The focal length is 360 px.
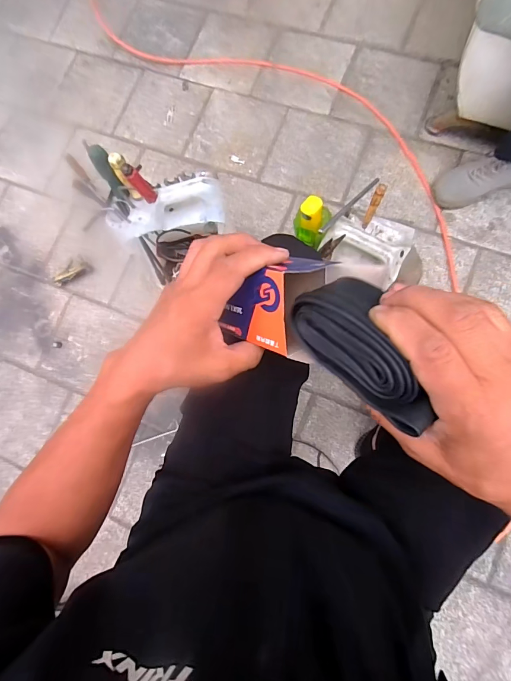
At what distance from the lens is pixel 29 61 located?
1.169m

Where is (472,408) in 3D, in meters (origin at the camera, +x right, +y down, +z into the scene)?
(0.121, 0.038, 0.201)

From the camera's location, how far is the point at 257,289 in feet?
1.033

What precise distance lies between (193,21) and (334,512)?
4.671 feet

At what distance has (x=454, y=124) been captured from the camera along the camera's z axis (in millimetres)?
925

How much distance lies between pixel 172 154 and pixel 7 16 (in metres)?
0.830

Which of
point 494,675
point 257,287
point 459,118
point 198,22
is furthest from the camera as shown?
point 198,22

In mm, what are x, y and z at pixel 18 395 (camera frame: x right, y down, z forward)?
(-660, 155, 1004)

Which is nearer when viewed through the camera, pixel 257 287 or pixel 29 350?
pixel 257 287

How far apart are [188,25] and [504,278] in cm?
119.4

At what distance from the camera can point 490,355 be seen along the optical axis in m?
0.209

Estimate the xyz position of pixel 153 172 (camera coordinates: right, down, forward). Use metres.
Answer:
(-0.302, -0.497, 1.064)

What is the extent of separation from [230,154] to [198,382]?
930 mm

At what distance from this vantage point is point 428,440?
0.240 metres

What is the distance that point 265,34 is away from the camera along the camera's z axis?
1.081m

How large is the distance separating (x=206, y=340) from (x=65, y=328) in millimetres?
869

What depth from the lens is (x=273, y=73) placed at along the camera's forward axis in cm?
106.7

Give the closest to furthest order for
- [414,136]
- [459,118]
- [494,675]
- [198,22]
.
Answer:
[494,675] → [459,118] → [414,136] → [198,22]

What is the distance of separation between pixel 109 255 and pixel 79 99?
530 millimetres

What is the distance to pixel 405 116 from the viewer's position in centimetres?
98.9

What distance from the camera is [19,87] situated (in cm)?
115.5

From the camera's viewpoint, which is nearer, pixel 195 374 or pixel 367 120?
pixel 195 374

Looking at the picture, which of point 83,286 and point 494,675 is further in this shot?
point 83,286
